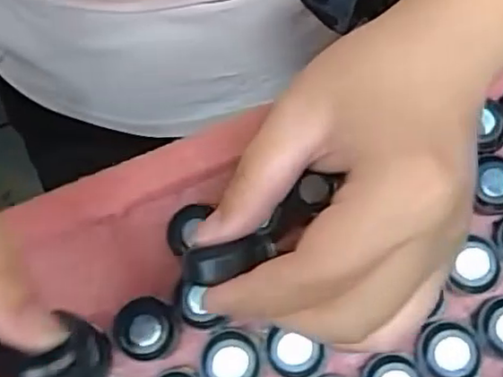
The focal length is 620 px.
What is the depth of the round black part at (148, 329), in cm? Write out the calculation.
Endpoints: (144, 296), (144, 361)
Actual size ≈ 3.1 cm
Size in the image = 361 - 296 = 65 px
Distance from the camera = focal length * actual size / size in the image = 620 * 3.1 / 65 = 29.6 cm
